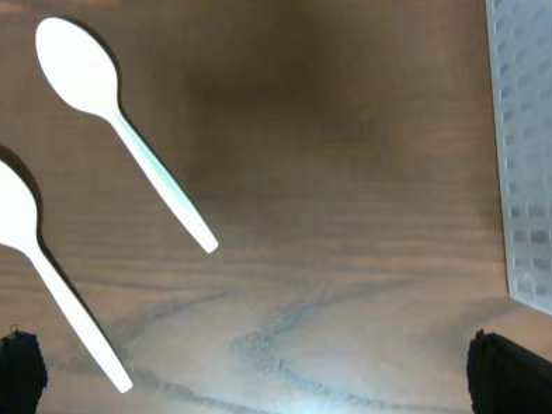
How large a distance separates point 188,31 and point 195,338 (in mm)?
188

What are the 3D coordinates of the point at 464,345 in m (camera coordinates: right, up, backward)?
(0.109, -0.080, -0.272)

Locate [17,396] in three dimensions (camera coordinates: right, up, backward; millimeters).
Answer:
(-50, -36, -85)

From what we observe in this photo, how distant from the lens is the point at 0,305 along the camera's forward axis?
26.8 centimetres

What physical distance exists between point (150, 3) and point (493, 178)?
23.6cm

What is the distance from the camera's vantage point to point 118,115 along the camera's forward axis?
0.274 meters

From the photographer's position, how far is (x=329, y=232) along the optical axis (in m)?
0.274

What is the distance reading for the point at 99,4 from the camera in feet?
0.915

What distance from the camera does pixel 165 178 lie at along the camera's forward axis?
27.4 centimetres

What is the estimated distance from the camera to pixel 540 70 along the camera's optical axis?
21.8 centimetres

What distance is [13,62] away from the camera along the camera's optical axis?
27.6cm

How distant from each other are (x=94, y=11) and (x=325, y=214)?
19.2 centimetres

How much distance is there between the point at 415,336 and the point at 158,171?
0.180 m

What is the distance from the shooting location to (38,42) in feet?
0.894

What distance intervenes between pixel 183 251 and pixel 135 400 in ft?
0.302

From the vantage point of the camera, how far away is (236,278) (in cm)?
27.2

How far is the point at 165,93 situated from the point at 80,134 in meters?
0.058

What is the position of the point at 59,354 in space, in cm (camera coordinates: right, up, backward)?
(-13.0, -8.8, -26.7)
